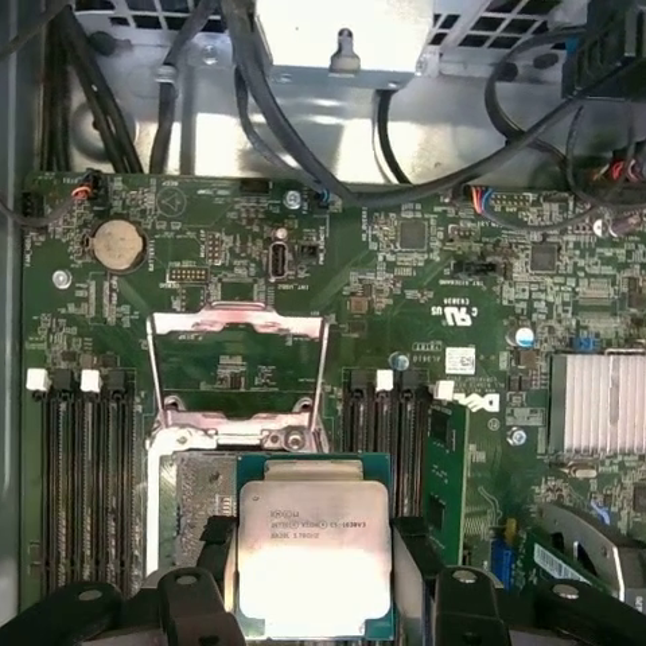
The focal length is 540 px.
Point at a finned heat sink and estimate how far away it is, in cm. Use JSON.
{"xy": [607, 403], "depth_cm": 22.3}
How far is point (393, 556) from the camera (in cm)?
14.8
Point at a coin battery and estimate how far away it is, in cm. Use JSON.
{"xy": [119, 245], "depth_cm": 21.5}
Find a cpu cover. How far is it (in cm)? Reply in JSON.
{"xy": [240, 319], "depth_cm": 22.1}
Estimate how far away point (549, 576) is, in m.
0.194
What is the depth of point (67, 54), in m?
0.224
